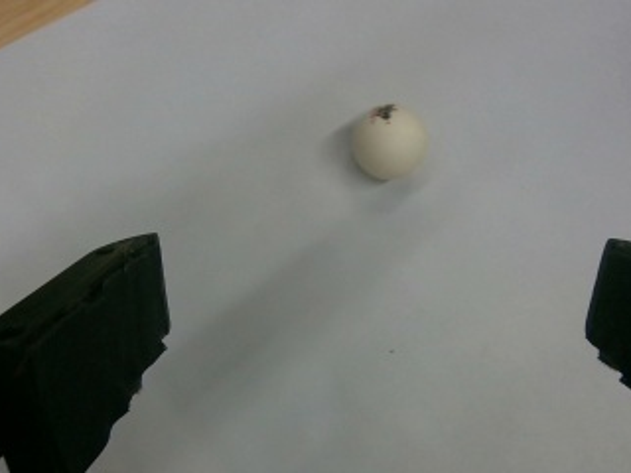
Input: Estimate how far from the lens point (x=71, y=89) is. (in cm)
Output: 24.0 centimeters
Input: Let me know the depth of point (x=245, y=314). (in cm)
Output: 21.7 centimeters
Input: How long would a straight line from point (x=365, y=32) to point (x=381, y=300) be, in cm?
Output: 17.0 centimeters
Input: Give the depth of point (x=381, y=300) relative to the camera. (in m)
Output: 0.225 meters
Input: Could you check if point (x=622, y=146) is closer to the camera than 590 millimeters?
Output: yes
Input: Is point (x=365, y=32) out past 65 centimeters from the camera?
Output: no
